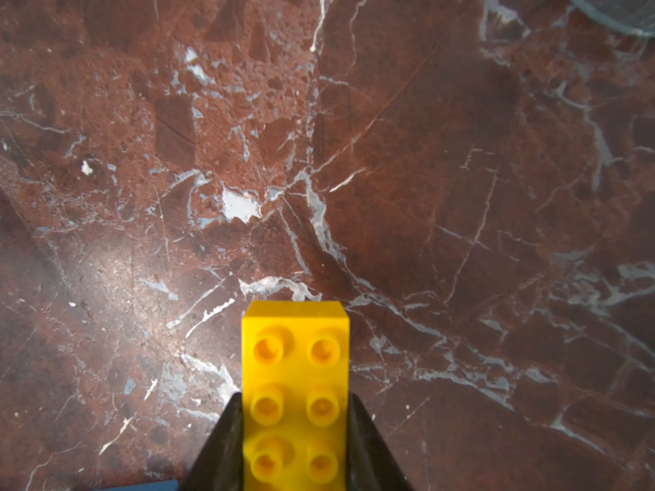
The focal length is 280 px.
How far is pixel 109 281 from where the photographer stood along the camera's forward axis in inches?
5.07

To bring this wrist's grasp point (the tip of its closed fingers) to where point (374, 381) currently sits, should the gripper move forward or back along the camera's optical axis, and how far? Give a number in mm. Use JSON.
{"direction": "forward", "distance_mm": 55}

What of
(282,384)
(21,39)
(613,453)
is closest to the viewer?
(282,384)

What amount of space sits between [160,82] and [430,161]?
137 mm

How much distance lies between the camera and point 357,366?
148 mm

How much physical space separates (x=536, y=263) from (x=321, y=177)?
0.380ft

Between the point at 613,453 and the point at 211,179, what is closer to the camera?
the point at 211,179

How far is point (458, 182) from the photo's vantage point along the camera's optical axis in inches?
5.76

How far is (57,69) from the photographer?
0.390ft

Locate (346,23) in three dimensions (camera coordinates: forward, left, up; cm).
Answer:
(13.4, -0.8, 9.8)

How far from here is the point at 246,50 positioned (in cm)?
12.9

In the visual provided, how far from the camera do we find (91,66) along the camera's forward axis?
12.1 cm

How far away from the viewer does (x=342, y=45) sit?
0.135 metres

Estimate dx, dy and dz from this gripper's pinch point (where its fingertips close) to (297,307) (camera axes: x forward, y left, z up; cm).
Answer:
(-0.5, -0.1, 3.2)

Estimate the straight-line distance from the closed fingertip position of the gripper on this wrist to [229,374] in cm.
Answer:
6.2

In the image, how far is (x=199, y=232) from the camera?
0.133 m

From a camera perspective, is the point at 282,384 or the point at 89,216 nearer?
the point at 282,384

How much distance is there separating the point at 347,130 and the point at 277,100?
0.121 feet

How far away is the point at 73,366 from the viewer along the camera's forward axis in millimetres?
130

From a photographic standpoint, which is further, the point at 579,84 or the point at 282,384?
the point at 579,84

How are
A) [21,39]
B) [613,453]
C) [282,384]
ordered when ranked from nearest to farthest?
[282,384], [21,39], [613,453]

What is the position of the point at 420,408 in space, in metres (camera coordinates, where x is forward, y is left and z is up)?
(0.153, -0.048, -0.080)

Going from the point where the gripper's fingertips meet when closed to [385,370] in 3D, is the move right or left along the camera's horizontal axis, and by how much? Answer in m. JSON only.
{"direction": "right", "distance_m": 0.041}

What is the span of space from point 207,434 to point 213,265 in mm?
85

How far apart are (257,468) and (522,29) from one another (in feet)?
0.665

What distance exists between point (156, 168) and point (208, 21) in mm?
70

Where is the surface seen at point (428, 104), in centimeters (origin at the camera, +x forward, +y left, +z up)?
(14.2, -4.8, 6.4)
